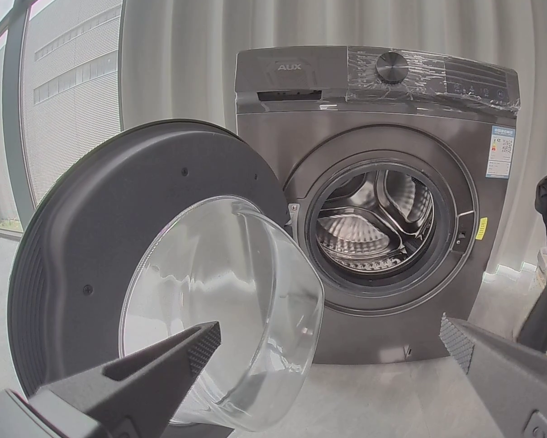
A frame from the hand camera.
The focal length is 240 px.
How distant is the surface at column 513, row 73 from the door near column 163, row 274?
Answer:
My estimate is 0.669 m.
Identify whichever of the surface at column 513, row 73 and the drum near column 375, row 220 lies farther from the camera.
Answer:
That would be the drum near column 375, row 220.
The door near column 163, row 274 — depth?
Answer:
I'd say 0.207 m.
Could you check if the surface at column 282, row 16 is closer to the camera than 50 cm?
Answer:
no
